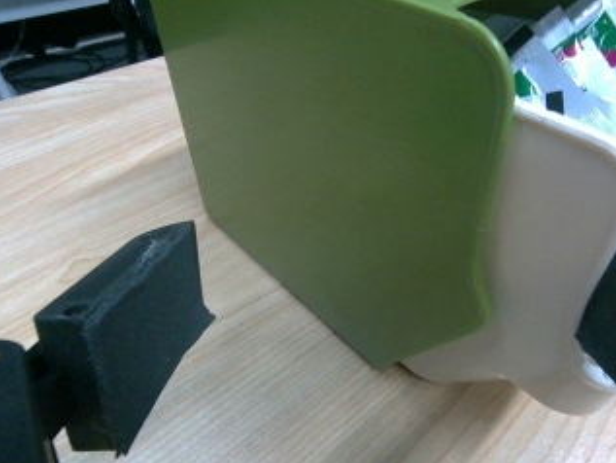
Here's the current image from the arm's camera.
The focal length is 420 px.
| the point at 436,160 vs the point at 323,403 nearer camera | point at 436,160 |
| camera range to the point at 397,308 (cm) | 12.6 |
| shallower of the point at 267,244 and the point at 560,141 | point at 560,141 |
